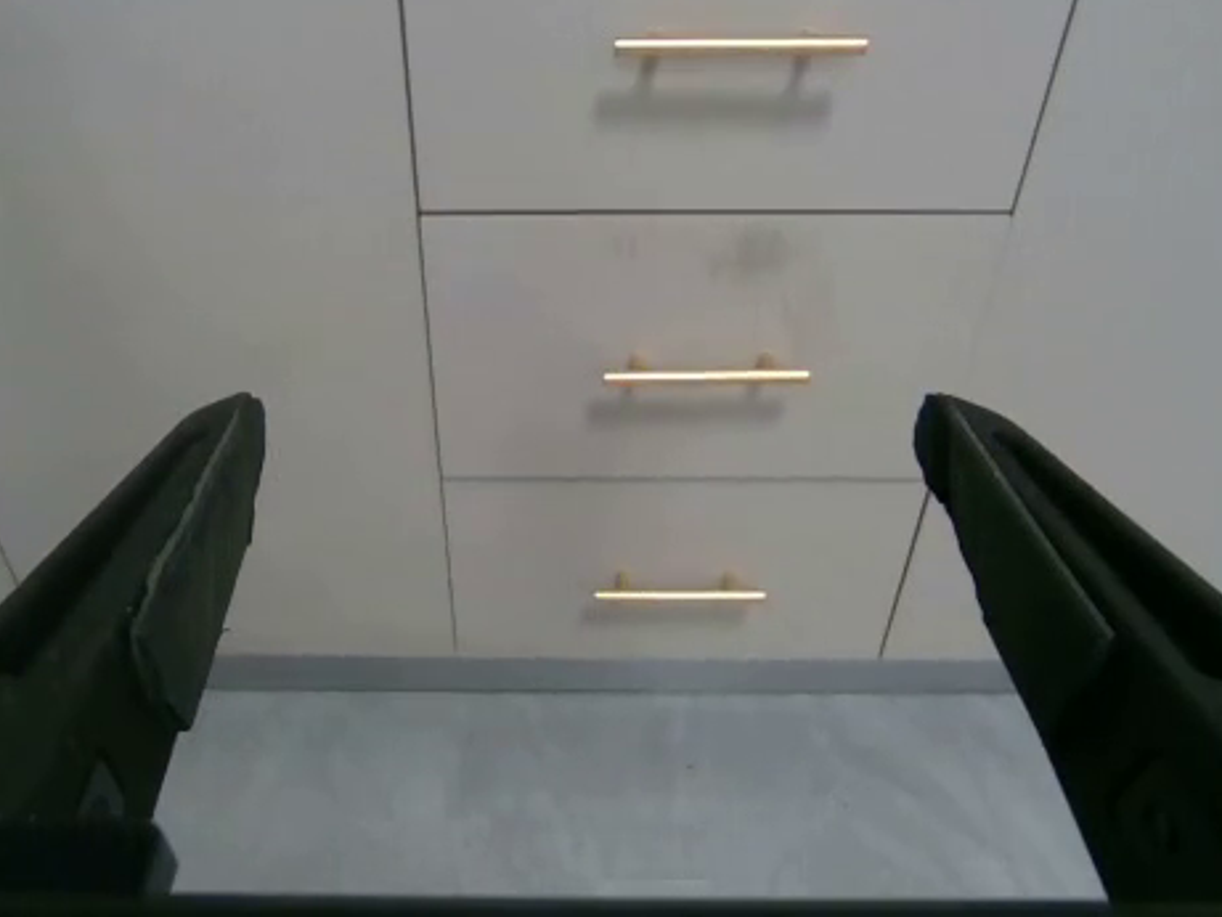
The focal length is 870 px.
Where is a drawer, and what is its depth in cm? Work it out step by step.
Location: (568, 125)
Edge pixels: (412, 87), (1045, 87)
Span in pixels = 1045 − 412 = 633 px
Actual span ≈ 37.3 cm
Depth = focal length × actual span / span in pixels = 870 × 37.3 / 633 = 51.3 cm
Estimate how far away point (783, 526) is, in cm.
68.8
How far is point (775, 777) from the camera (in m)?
0.78
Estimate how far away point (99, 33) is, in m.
0.50
